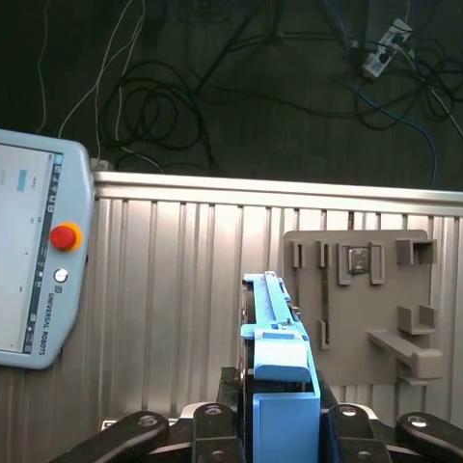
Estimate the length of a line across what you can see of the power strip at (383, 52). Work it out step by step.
Actual size ≈ 24.8 cm
Endpoints: (366, 76), (405, 23)
Size in the image = sqrt((405 - 366)^2 + (76 - 23)^2) = 66 px
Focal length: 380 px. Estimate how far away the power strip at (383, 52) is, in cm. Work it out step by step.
Distance from the camera = focal length * actual size / size in the image = 380 * 24.8 / 66 = 142.8 cm
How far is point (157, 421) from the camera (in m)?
0.103
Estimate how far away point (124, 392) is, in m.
0.521
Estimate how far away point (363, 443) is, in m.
0.094
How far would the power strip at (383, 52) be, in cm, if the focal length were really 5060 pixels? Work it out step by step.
Distance from the camera = focal length * actual size / size in the image = 5060 * 24.8 / 66 = 1901.3 cm
